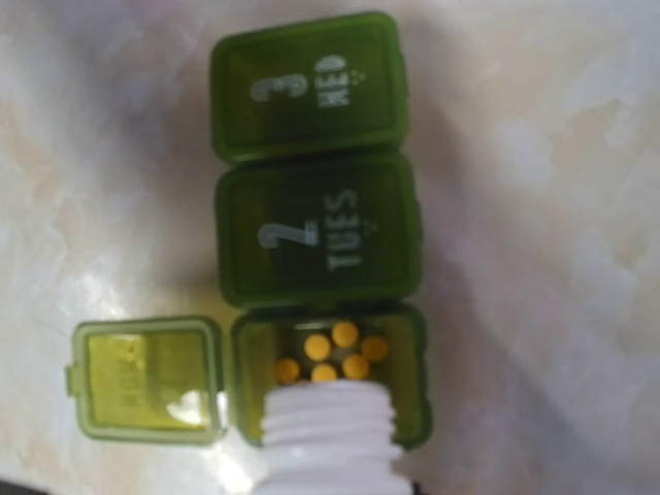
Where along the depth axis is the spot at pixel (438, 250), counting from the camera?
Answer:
120mm
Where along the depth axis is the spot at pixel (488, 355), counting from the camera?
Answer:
115mm
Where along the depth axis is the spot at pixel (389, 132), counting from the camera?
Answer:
98mm
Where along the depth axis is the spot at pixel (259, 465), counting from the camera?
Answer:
125mm
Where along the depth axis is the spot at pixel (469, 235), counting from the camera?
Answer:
118mm
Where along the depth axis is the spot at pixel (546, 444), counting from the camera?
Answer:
111mm
